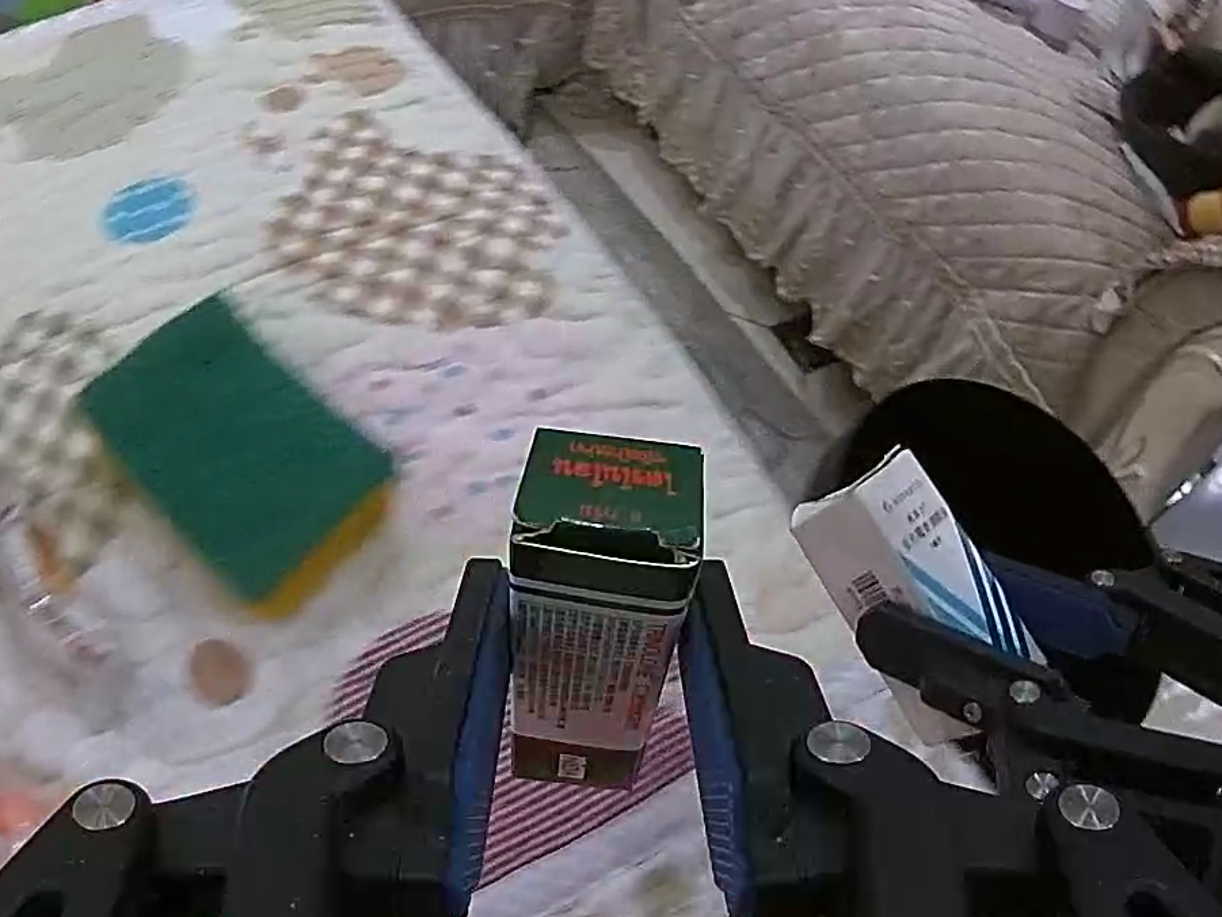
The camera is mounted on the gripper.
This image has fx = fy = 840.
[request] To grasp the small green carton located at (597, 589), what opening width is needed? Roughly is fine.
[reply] Roughly 0.02 meters
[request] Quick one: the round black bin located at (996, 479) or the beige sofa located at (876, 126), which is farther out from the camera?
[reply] The beige sofa
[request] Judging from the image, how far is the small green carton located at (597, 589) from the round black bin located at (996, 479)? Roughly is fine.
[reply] Roughly 0.38 meters
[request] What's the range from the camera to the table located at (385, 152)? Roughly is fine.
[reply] Roughly 0.37 meters
